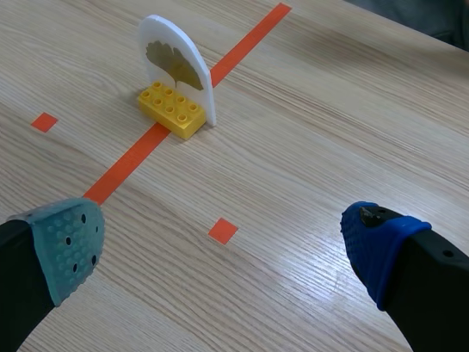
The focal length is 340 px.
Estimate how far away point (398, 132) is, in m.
0.374
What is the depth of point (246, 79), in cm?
39.3
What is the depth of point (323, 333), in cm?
26.9
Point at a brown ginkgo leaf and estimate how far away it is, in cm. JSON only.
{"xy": [177, 65], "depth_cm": 30.5}
